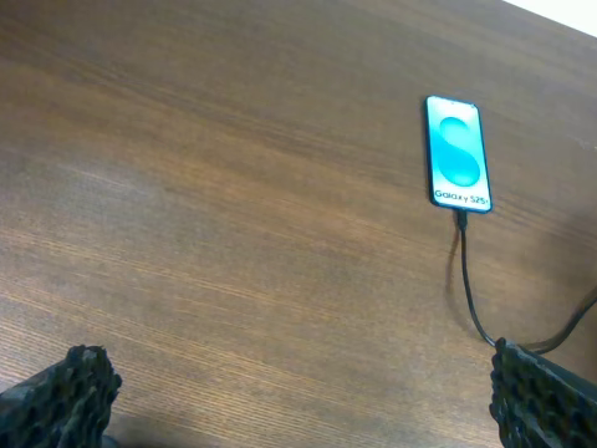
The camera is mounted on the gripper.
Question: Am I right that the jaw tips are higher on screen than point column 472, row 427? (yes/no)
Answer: Yes.

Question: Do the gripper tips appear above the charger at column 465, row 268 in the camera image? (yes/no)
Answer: No.

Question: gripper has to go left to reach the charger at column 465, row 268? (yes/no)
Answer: No.

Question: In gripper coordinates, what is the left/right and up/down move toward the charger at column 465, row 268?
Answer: Right by 0.17 m, down by 0.16 m.

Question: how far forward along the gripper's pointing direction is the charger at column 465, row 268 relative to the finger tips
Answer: 0.30 m.

